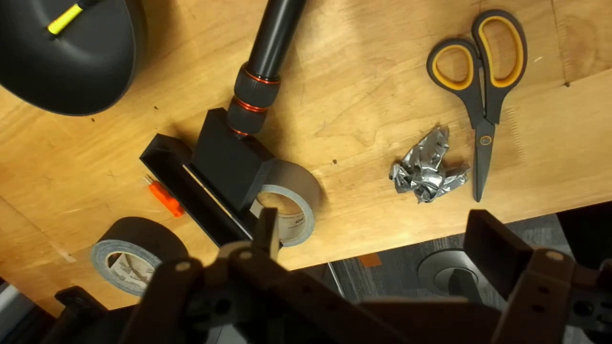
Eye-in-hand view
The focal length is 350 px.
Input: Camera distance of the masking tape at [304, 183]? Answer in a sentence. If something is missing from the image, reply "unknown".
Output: I'd estimate 39.6 cm.
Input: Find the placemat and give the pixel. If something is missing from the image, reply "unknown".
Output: unknown
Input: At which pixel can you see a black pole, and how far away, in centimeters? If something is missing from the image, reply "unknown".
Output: [277, 38], 27.7 cm
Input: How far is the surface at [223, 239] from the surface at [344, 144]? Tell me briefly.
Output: Straight line: 16.4 cm.
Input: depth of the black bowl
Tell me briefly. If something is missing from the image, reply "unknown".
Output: Roughly 37.1 cm.
